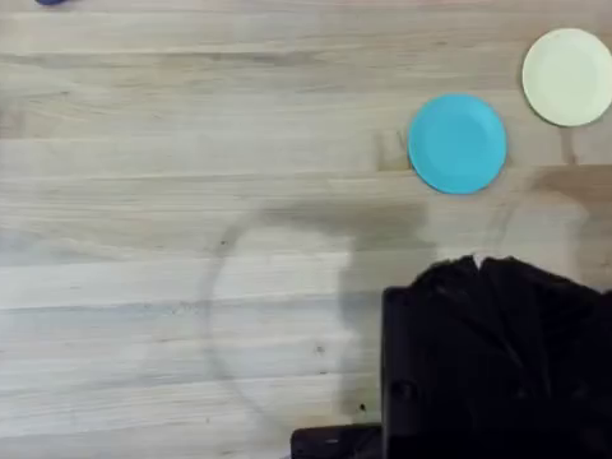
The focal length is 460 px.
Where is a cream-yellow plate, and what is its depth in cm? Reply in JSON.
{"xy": [569, 78], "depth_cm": 54.8}
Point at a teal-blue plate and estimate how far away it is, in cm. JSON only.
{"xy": [457, 144], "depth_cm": 53.7}
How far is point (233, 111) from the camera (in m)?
0.522
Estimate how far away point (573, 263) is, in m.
0.551
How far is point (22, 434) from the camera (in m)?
0.501
